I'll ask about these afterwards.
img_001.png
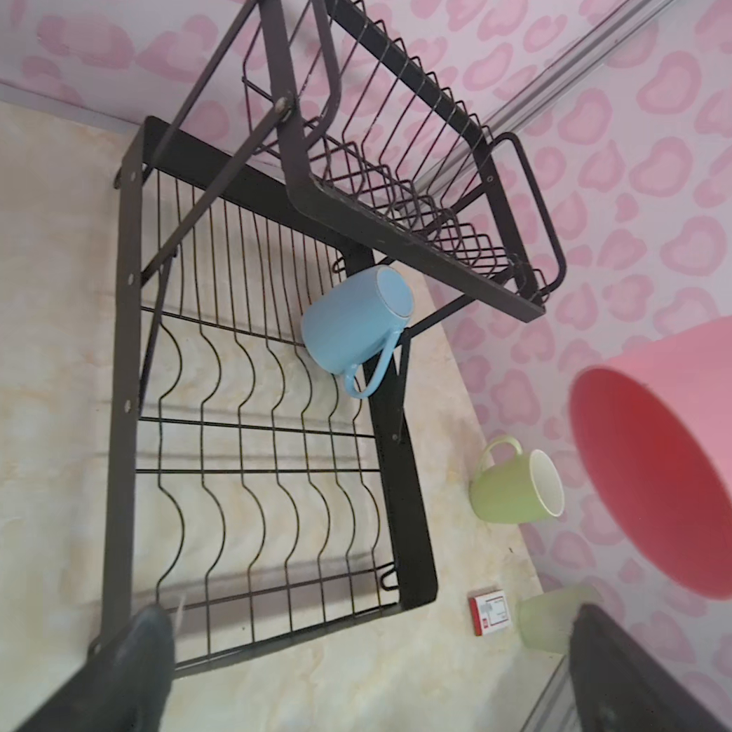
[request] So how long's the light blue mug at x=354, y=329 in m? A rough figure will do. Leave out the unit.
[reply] 0.12
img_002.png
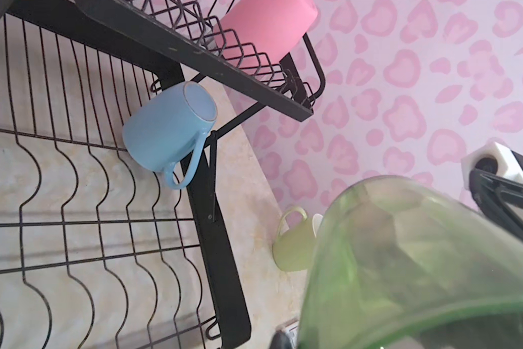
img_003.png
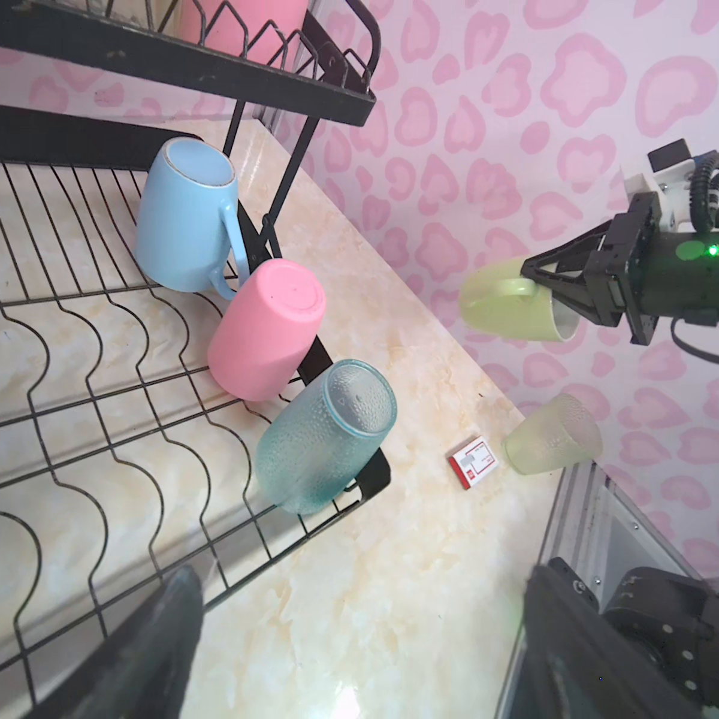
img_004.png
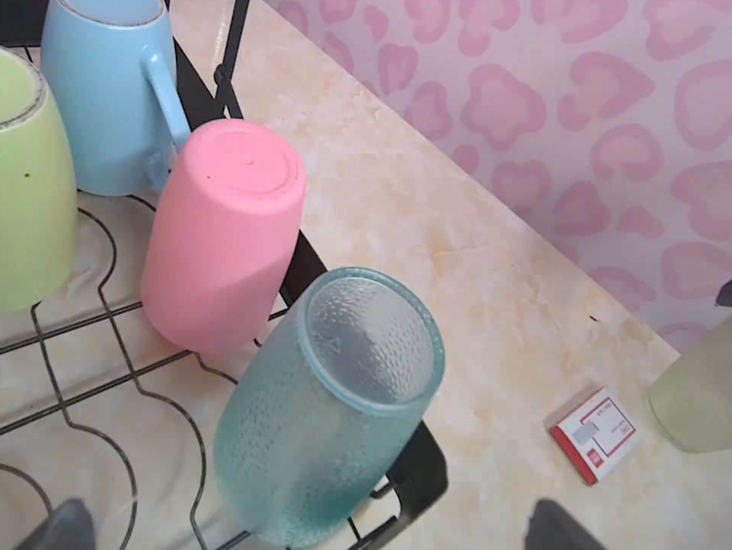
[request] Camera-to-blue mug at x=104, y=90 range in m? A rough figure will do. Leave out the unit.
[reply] 0.28
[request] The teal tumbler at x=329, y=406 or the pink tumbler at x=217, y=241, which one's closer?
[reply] teal tumbler
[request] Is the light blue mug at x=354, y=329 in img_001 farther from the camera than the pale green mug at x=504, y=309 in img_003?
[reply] yes
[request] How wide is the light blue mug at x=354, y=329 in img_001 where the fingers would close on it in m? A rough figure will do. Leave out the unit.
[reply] 0.09
